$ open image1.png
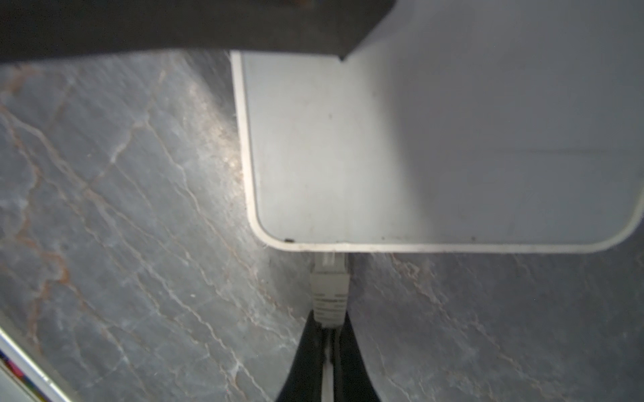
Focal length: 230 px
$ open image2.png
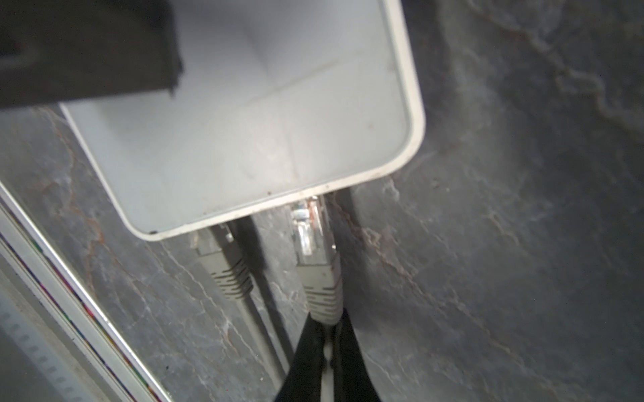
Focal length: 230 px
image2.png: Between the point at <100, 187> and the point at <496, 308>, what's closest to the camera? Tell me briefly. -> Closer: the point at <496, 308>
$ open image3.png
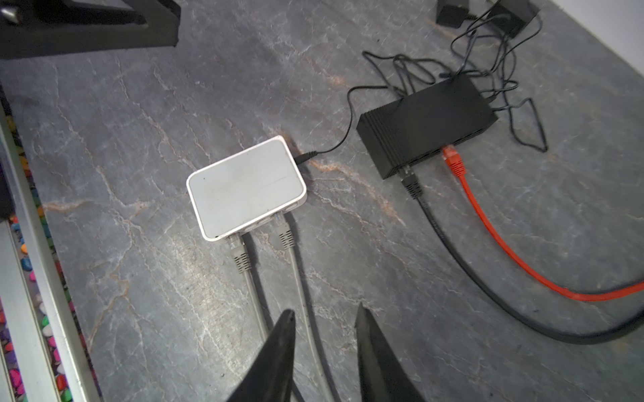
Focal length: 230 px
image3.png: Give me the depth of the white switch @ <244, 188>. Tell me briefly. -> Approximately 221 millimetres.
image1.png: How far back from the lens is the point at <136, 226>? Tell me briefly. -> The point at <136, 226> sits about 89 millimetres away.
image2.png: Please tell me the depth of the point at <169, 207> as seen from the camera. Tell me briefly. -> Its depth is about 76 millimetres.
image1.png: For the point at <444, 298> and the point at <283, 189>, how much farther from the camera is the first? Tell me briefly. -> Depth difference is 28 millimetres.
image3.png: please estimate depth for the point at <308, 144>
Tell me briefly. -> Somewhere near 261 millimetres.
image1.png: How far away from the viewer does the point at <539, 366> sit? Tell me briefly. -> 101 millimetres, roughly.
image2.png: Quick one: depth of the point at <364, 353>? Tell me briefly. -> Around 101 millimetres.
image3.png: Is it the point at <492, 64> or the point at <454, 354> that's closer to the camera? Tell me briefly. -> It looks like the point at <454, 354> is nearer.
